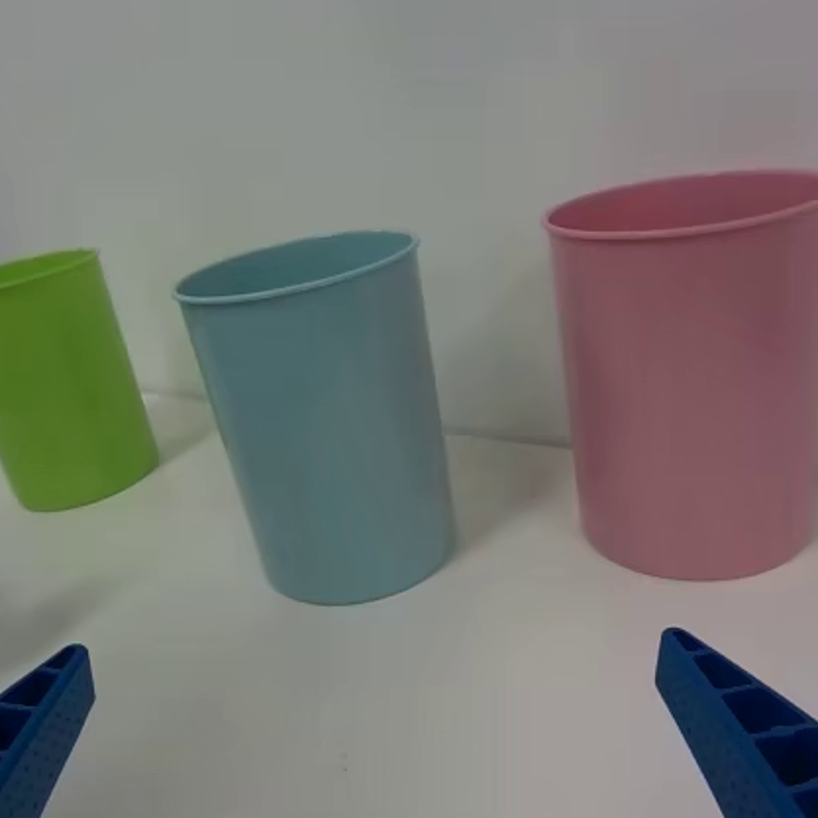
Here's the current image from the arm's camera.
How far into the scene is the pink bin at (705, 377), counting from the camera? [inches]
About 15.3 in from the camera.
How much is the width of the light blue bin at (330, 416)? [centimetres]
Around 13.8 cm, I'd say.
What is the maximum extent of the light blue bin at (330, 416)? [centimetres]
I'd say 26.3 cm.
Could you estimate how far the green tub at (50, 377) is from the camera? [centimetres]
The green tub at (50, 377) sits about 69.1 cm away.
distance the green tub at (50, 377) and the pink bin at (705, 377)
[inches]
Roughly 21.6 in.
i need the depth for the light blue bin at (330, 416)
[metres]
I'd say 0.452 m.
